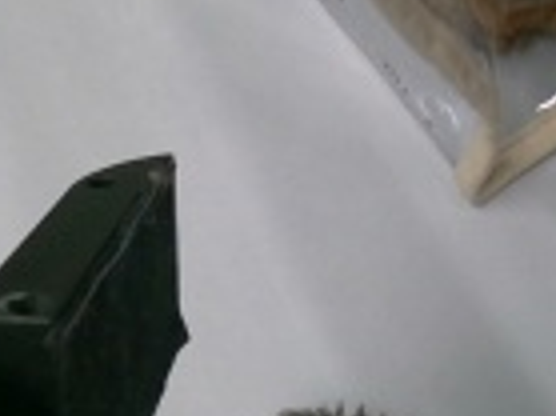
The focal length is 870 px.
Question: Of the two, the surface at (298, 366) and the surface at (118, 122), which is closest to the camera?
Answer: The surface at (298, 366).

Question: What is the depth value of the surface at (374, 314)? Roughly is fine.
Answer: 9 inches.

Question: I want the one farther from the camera, the surface at (106, 118) or the surface at (266, 234).
Answer: The surface at (106, 118).

Question: What's the z-distance of the surface at (322, 142) from the camera? Roughly is fine.
Answer: 10 inches.

Question: please estimate depth for the surface at (194, 410)
Roughly is fine.
Answer: 9 inches.

Question: How long would a straight line from the surface at (298, 366) to the surface at (322, 142) be? Roughly is fine.
Answer: 3 inches.

